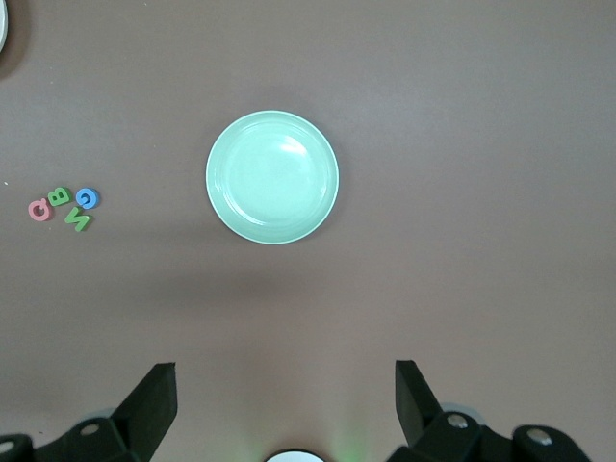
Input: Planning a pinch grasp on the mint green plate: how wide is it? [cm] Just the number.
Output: 19.9
